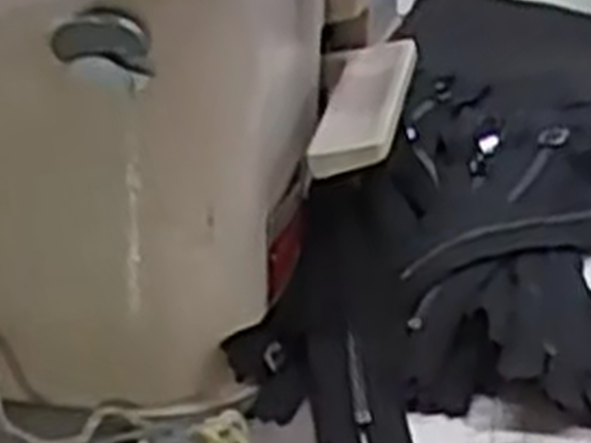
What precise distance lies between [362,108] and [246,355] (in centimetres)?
8.8

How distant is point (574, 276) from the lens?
0.462 metres

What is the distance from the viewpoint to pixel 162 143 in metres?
0.363

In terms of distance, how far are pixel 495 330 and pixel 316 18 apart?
13.3 cm

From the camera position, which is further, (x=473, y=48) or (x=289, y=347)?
(x=473, y=48)

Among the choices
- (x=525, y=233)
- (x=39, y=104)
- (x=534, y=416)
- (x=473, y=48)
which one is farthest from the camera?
(x=473, y=48)

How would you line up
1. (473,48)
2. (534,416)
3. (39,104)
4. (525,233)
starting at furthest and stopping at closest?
(473,48)
(525,233)
(534,416)
(39,104)

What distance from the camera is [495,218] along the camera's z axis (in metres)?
0.469

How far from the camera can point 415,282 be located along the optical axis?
42.5 cm

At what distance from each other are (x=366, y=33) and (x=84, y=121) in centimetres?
17.7

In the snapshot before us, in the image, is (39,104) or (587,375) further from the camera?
(587,375)

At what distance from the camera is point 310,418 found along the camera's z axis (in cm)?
38.8

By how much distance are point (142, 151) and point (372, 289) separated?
0.099 meters

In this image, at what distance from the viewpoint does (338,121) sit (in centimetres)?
41.2

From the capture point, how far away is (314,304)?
414mm

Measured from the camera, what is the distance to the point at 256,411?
389mm

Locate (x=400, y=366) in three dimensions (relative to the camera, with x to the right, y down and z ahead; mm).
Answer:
(31, 43, 399)

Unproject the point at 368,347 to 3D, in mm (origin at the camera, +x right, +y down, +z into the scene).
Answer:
(22, 38, 405)

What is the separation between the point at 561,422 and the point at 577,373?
1.9 cm

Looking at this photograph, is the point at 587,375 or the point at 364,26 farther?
the point at 364,26

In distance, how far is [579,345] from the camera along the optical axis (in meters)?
0.414

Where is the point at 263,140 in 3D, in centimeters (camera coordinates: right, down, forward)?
(-1.0, -2.5, 40.8)

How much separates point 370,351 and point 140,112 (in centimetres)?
10.6
